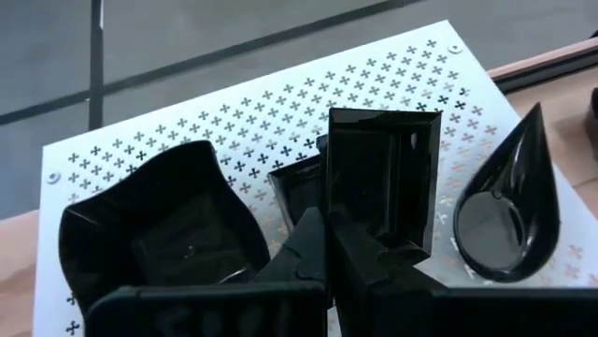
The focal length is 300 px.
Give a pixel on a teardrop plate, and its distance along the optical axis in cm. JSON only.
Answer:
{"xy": [505, 207], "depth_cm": 16.0}

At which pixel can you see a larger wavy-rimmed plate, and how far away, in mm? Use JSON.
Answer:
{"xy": [154, 225], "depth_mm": 173}

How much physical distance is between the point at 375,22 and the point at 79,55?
1.650 metres

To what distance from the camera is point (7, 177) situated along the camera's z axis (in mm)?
1392

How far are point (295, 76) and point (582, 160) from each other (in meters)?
0.342

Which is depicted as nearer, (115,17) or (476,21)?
(476,21)

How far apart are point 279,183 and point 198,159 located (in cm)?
4.7

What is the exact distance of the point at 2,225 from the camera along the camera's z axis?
36.8 centimetres

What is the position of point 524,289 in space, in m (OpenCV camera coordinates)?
(0.028, 0.015, 0.037)

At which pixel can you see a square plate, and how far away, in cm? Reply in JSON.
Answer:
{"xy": [381, 176], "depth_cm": 12.3}

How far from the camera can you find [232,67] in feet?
5.092

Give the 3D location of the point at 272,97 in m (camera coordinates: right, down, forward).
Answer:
(-0.021, -0.053, 0.217)

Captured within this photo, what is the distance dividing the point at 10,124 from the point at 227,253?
2000mm

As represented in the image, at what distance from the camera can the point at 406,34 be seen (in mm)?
229

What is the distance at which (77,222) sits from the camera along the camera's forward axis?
15.5 centimetres

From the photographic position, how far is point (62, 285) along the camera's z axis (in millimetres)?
178

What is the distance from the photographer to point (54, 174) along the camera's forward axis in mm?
209

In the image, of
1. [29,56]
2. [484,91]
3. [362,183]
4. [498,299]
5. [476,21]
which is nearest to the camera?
[498,299]

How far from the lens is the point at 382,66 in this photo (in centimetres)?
22.0

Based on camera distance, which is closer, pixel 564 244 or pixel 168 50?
pixel 564 244
